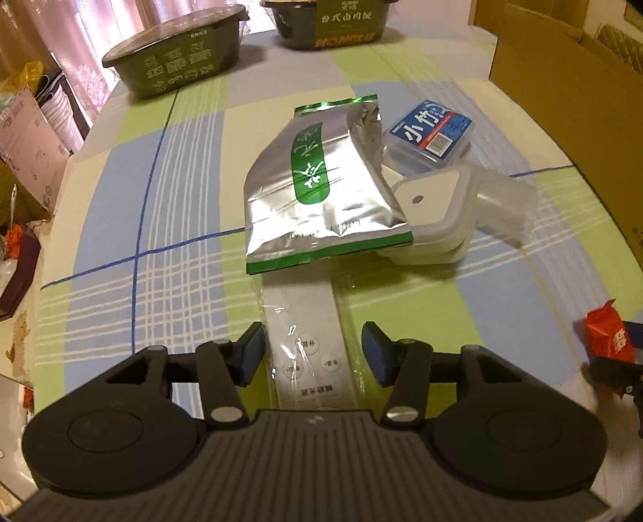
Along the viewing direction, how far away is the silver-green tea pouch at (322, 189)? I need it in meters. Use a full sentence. The silver-green tea pouch at (322, 189) lies at roughly 0.152 m from the camera.
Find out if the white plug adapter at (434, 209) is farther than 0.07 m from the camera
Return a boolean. True
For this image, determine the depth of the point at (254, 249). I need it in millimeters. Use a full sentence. From the viewpoint of this photo, the point at (254, 249) is 154 mm away.
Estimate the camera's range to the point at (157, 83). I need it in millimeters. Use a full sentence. The distance between the lens and the point at (157, 83) is 313 mm.
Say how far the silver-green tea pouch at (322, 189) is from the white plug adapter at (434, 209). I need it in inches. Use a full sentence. The real-world distance between the silver-green tea pouch at (322, 189) and the white plug adapter at (434, 209) is approximately 2.6 in.
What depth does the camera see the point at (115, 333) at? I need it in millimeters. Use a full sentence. Measured from the camera, the point at (115, 333) is 177 mm away.
